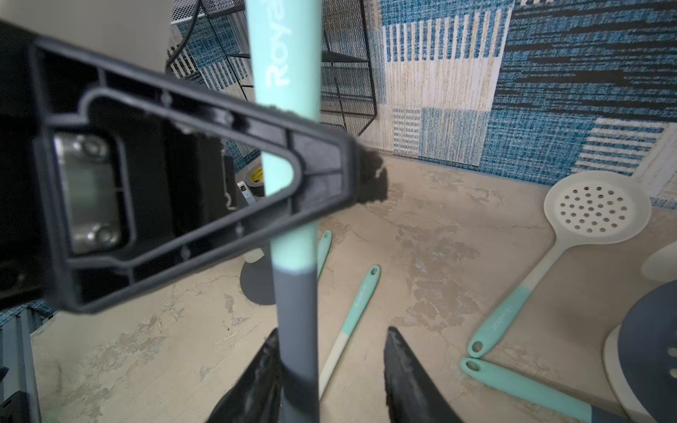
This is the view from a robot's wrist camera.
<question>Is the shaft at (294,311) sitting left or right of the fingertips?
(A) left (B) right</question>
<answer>A</answer>
